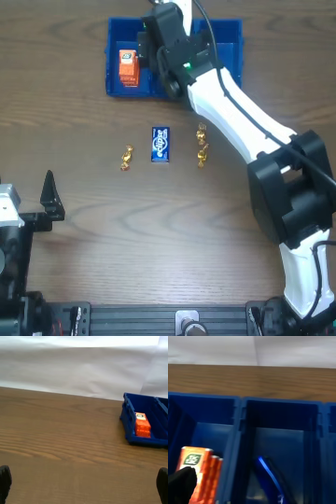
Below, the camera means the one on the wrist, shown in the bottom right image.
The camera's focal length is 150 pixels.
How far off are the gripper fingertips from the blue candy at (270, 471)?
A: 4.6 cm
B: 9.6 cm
B
